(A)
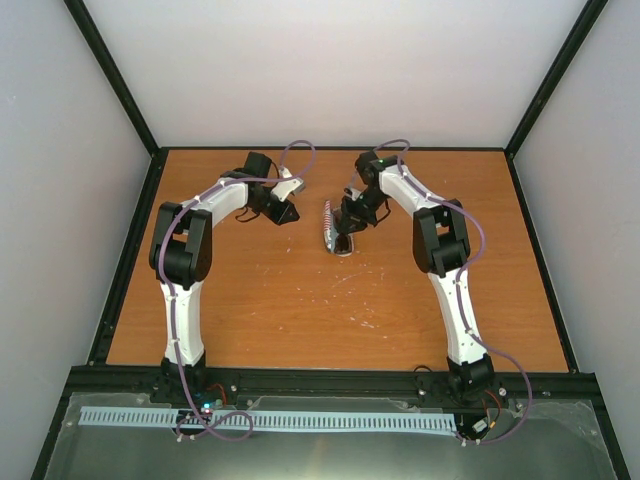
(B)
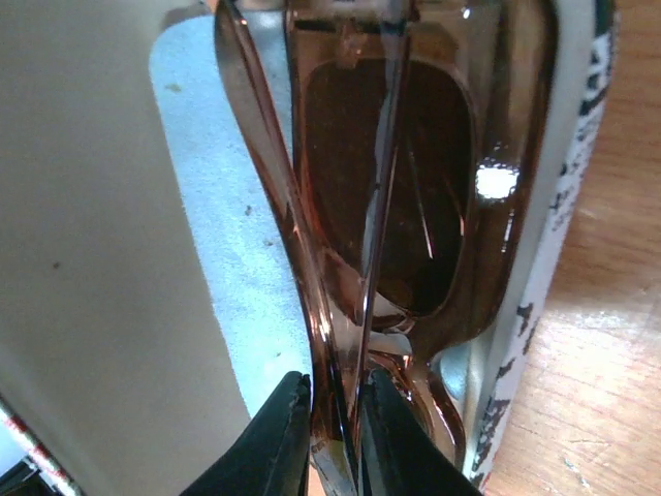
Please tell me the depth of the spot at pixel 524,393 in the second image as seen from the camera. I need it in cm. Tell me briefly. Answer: Maybe 10 centimetres.
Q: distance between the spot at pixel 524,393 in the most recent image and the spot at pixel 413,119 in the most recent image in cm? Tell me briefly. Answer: It comes to 7 centimetres.
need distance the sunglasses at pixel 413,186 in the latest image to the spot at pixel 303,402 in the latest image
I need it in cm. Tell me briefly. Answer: About 5 centimetres.
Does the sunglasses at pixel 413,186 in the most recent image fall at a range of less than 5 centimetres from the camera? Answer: No
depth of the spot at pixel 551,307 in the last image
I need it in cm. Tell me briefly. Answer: It's roughly 8 centimetres from the lens.
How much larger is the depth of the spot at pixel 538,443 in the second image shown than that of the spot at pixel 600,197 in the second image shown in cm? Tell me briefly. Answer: My estimate is 4 centimetres.
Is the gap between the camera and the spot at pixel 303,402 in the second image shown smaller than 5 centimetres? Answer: No
